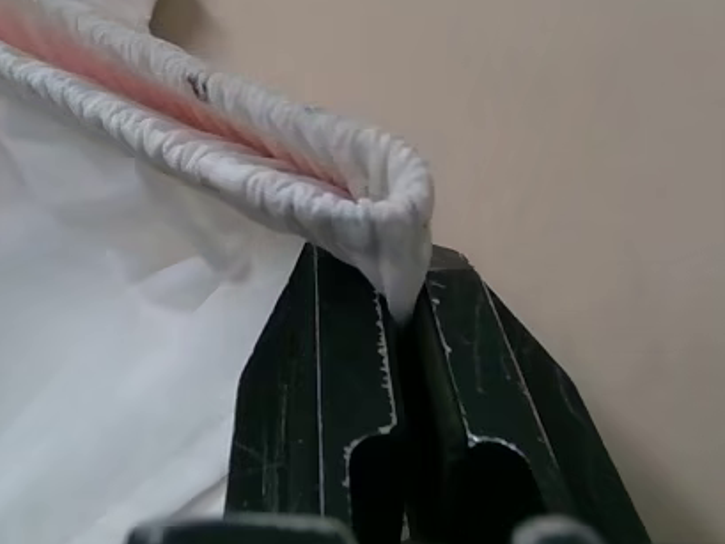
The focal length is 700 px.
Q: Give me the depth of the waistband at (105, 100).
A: ~8.3 cm
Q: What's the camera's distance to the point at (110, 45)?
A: ~8.5 cm
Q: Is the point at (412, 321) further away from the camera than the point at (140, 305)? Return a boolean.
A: False
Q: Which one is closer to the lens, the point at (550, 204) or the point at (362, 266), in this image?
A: The point at (362, 266)
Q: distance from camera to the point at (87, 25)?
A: ~8.7 cm
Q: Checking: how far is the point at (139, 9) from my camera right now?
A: ~24.6 cm
